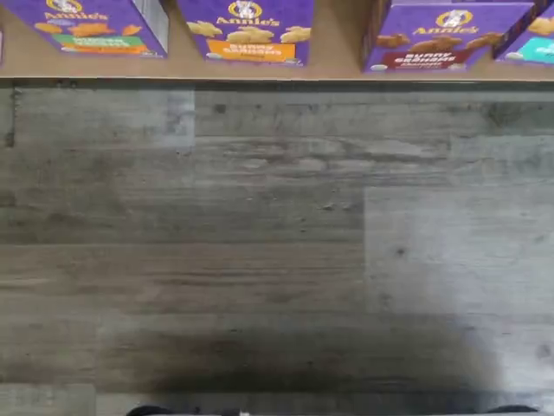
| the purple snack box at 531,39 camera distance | 24 inches |
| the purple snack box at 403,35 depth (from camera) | 22 inches |
